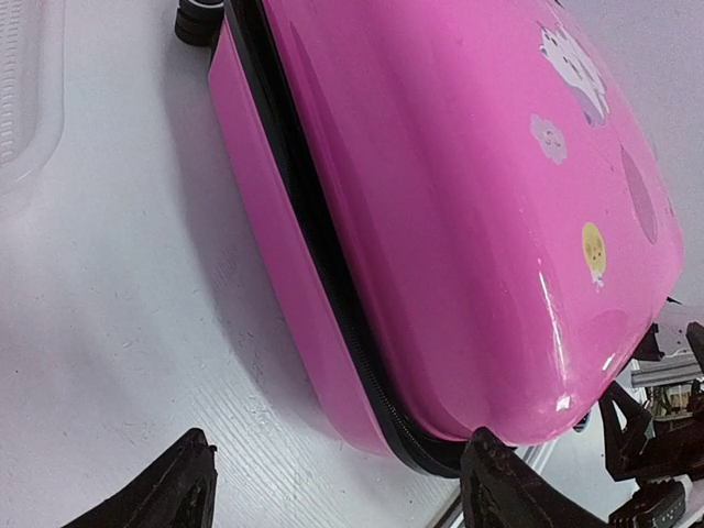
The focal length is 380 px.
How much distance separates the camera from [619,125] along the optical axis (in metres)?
0.236

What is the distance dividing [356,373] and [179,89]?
0.914 feet

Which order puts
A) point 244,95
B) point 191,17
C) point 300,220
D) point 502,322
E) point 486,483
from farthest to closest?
point 191,17 > point 244,95 > point 300,220 > point 502,322 > point 486,483

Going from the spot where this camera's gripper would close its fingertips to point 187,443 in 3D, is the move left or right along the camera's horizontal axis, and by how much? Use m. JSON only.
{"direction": "left", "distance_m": 0.038}

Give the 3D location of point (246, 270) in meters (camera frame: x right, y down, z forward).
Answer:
(-0.073, 0.009, 0.281)

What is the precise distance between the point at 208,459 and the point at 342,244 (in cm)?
12.6

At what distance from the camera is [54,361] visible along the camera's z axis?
0.617 ft

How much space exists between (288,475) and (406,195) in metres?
0.222

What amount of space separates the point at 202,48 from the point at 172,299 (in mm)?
247

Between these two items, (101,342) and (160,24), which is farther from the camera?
(160,24)

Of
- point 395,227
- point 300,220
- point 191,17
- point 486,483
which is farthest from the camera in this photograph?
point 191,17

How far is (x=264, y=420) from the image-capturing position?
0.833ft

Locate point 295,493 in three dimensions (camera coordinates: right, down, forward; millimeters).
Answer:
(-36, 178, 246)

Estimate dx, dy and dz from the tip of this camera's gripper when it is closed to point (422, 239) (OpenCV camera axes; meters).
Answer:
(0.034, -0.060, 0.058)

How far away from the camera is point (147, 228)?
248 millimetres

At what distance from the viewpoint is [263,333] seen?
27.4 centimetres

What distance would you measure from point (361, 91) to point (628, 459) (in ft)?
1.064

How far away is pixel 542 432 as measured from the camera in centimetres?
13.7

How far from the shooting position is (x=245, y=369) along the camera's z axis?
0.849ft

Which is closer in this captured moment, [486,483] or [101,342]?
[486,483]

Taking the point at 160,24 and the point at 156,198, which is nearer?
the point at 156,198

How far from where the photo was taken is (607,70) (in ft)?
0.978

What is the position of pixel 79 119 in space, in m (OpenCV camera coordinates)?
(-0.210, -0.111, 0.236)

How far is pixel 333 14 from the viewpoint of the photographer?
6.00 inches

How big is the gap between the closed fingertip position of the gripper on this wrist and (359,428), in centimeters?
14.4

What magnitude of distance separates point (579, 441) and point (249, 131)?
604 millimetres

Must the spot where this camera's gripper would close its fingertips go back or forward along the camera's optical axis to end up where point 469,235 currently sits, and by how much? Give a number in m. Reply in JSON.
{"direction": "forward", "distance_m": 0.043}
